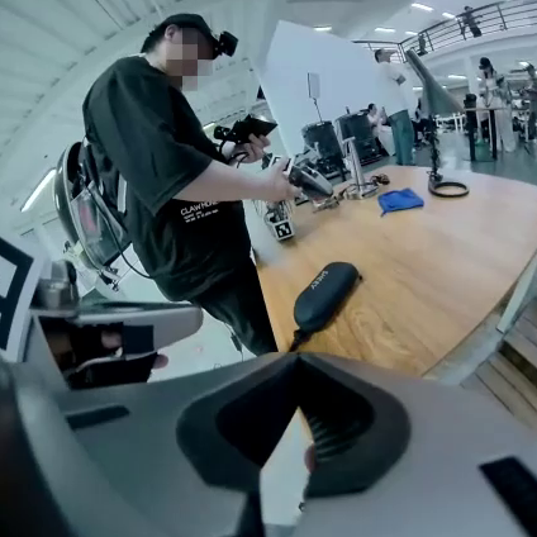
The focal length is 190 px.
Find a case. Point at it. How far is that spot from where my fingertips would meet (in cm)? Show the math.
Where the fingertips would meet: pixel (282, 349), depth ≈ 10.7 cm
Case: pixel (322, 291), depth ≈ 33.1 cm
Forward = object depth − fingertip depth = 33.1 − 10.7 = 22.4 cm
Right of the fingertips ≈ 5.5 cm
Down from the fingertips ≈ 0.4 cm
Total distance = √(forward² + right² + down²) = √(22.4² + 5.5² + 0.4²) = 23.1 cm
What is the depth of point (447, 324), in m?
0.239
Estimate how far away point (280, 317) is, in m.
0.384
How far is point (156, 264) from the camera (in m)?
0.477
